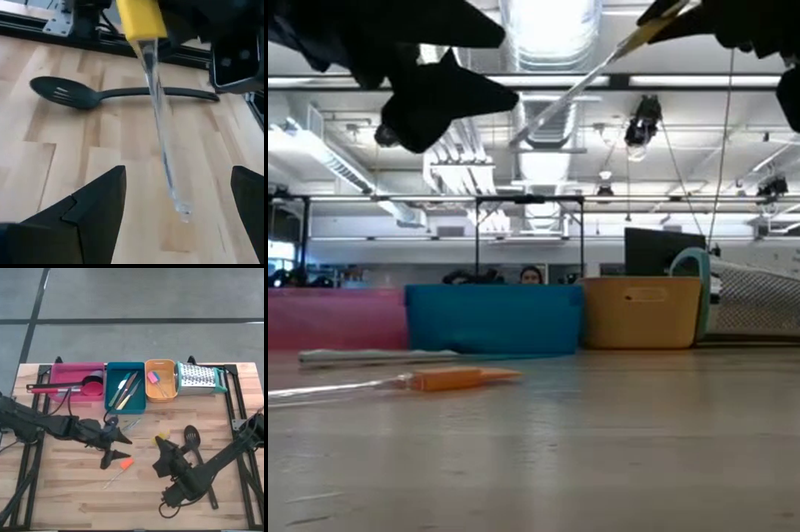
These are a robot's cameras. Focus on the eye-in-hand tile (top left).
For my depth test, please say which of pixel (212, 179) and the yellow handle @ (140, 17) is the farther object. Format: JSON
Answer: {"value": "pixel (212, 179)"}
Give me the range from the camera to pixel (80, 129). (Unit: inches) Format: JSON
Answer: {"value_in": 14.2}
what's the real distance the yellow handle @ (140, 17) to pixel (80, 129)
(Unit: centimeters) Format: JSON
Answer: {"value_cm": 25.2}
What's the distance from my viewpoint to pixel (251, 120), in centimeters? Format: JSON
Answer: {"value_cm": 45.4}
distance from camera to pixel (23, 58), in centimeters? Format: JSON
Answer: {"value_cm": 46.5}
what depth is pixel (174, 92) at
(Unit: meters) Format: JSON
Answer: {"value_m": 0.445}
